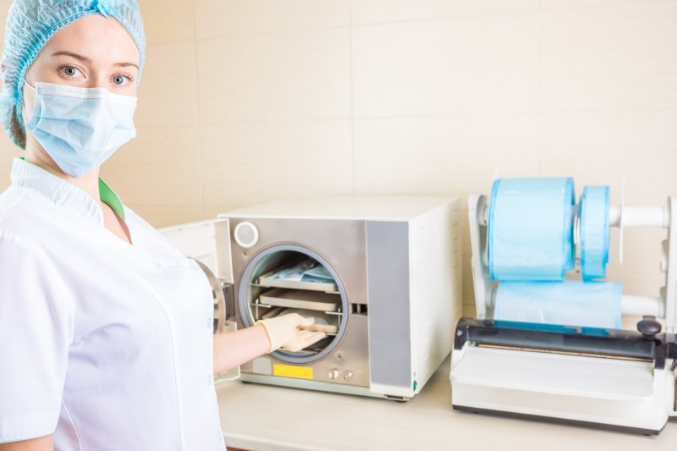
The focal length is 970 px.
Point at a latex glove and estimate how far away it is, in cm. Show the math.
Pixel: (290, 332)
Endpoints: (256, 323), (326, 336)
Size in the image = √((326 − 256)² + (336 − 323)²) = 71 px
Actual size ≈ 12.9 cm
Distance = focal length × actual size ÷ size in the image = 970 × 12.9 ÷ 71 = 176.2 cm
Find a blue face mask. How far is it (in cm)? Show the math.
Pixel: (80, 124)
Endpoints: (30, 119), (135, 130)
Size in the image = √((135 − 30)² + (130 − 119)²) = 106 px
Actual size ≈ 14.5 cm
Distance = focal length × actual size ÷ size in the image = 970 × 14.5 ÷ 106 = 132.7 cm
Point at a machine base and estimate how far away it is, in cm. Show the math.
Pixel: (556, 420)
Endpoints: (453, 407), (659, 432)
Size in the image = √((659 − 453)² + (432 − 407)²) = 208 px
Actual size ≈ 37.3 cm
Distance = focal length × actual size ÷ size in the image = 970 × 37.3 ÷ 208 = 173.9 cm
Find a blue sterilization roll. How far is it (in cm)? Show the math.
Pixel: (561, 302)
Endpoints: (497, 300), (620, 304)
Size in the image = √((620 − 497)² + (304 − 300)²) = 123 px
Actual size ≈ 24.2 cm
Distance = focal length × actual size ÷ size in the image = 970 × 24.2 ÷ 123 = 190.8 cm
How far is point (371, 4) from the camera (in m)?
2.235
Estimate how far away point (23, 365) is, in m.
1.209
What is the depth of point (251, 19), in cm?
238.2
